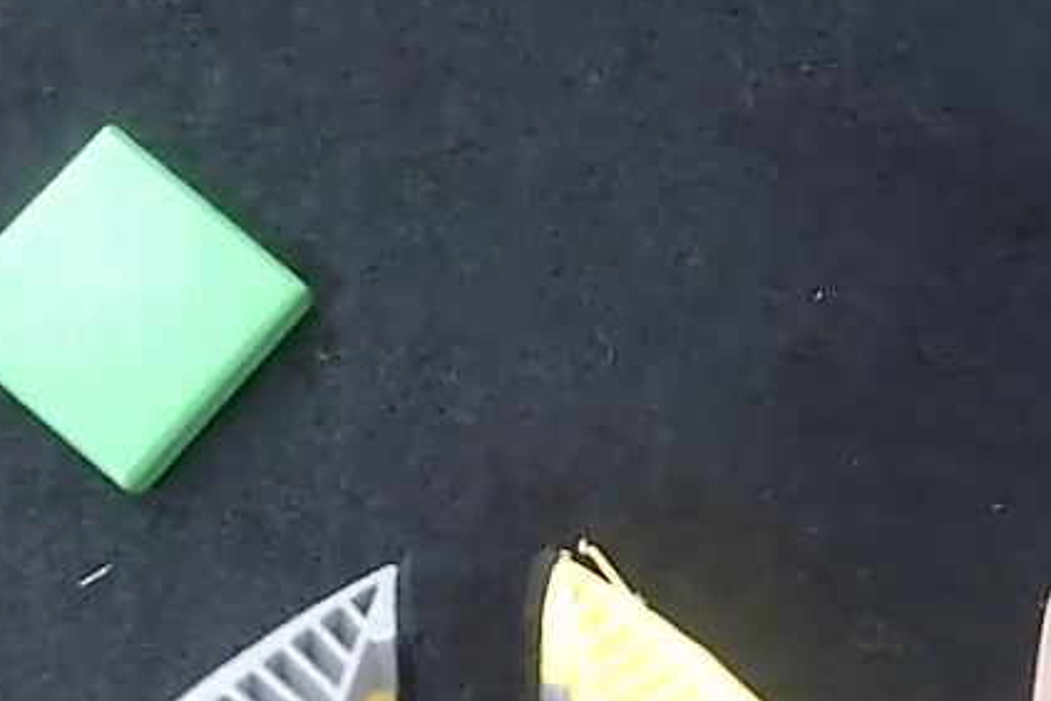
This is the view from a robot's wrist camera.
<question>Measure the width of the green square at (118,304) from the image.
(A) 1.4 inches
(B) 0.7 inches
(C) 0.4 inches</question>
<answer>A</answer>
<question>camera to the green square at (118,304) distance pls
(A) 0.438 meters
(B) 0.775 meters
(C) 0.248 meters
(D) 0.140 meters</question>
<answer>D</answer>
